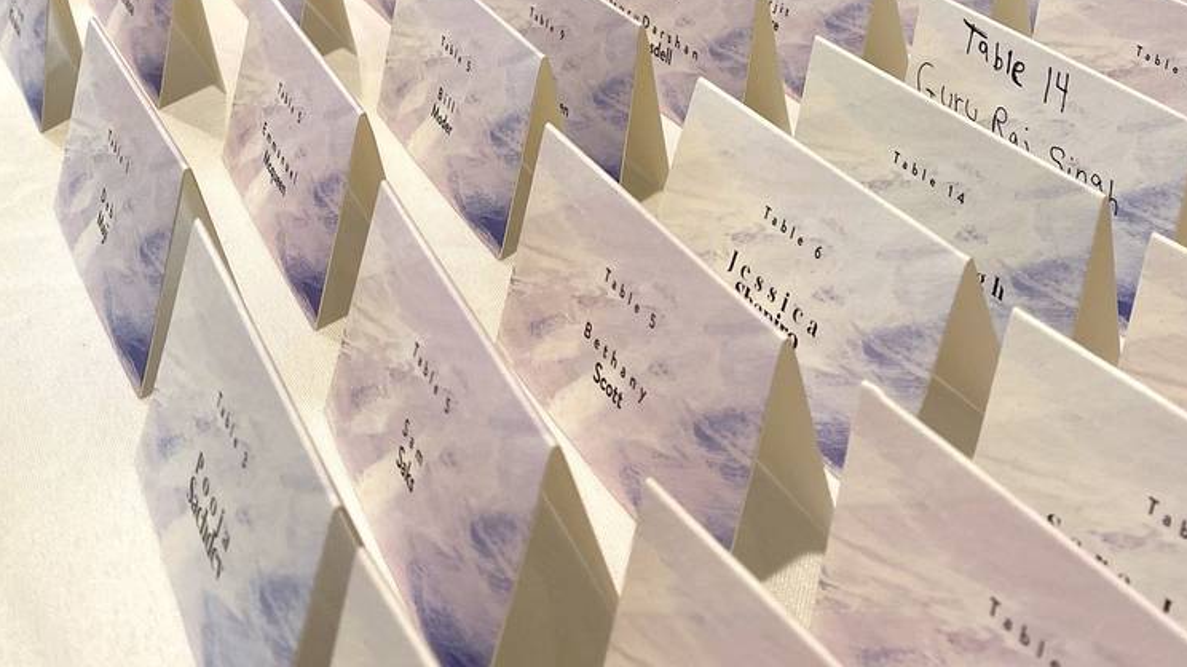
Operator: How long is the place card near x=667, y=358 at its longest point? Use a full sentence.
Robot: In the real world, the longest dimension of the place card near x=667, y=358 is about 9.3cm.
